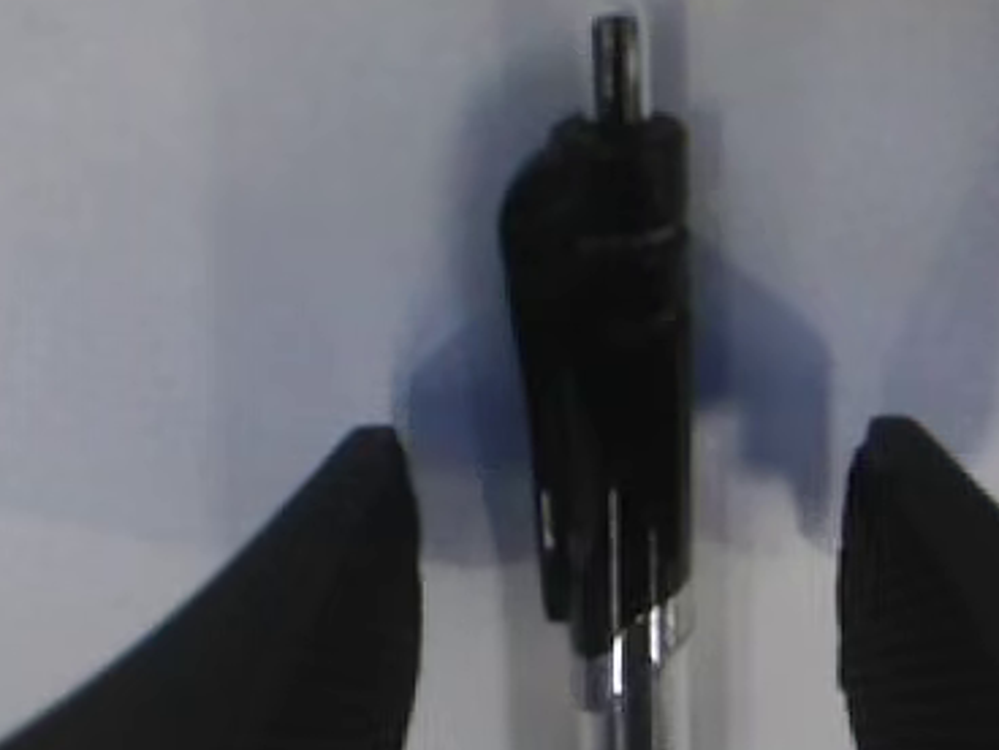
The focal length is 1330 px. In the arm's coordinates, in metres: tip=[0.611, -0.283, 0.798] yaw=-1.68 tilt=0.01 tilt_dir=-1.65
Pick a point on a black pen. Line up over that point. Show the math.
Black pen: at (595, 240)
Spot straight below the gripper: (622, 462)
Offset right in the image: about -0.003 m
Offset up in the image: about 0.025 m
Image right, in the arm's axes = (cos(yaw), sin(yaw)) = (cos(-1.68), sin(-1.68)) = (-0.109, -0.994)
Image up, in the arm's axes = (-sin(yaw), cos(yaw)) = (0.994, -0.109)
Move = offset right * image right + offset up * image up = -0.003 * (-0.109, -0.994) + 0.025 * (0.994, -0.109) = (0.025, 0.000) m
Target = tip + move = (0.611, -0.283) + (0.025, 0.000) = (0.636, -0.283) m
Length of the move = sqrt(0.025^2 + 0.000^2) = 0.025 m
Already lined up (within 0.02 m)? 0.025 >= 0.02, so no
